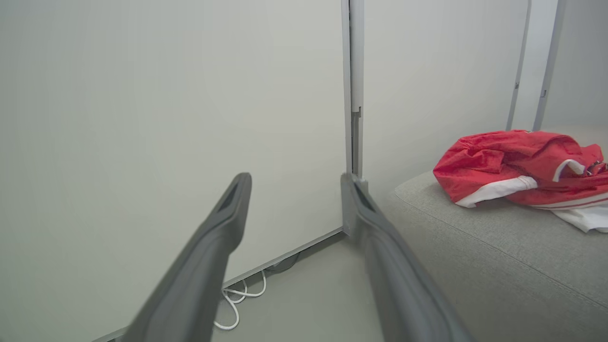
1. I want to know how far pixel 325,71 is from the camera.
660 millimetres
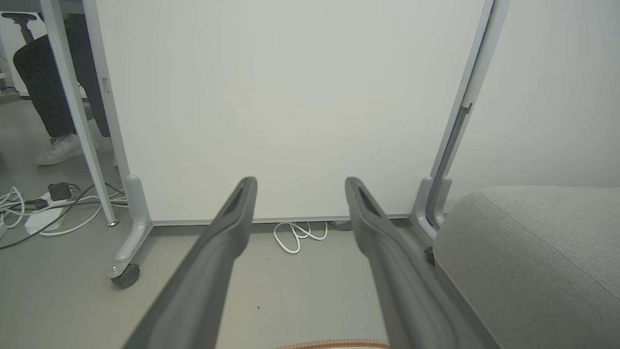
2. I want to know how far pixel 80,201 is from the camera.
930 millimetres
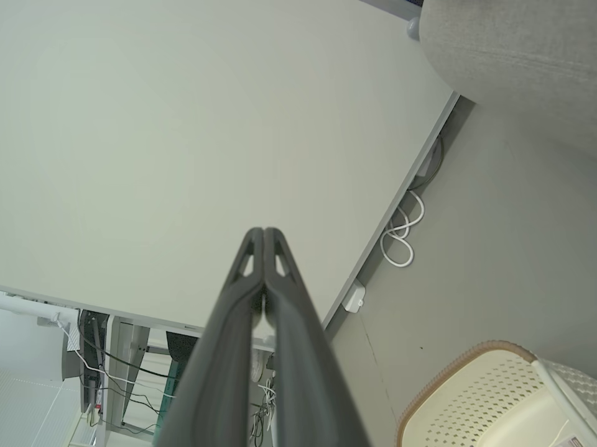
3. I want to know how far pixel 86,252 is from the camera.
781 millimetres
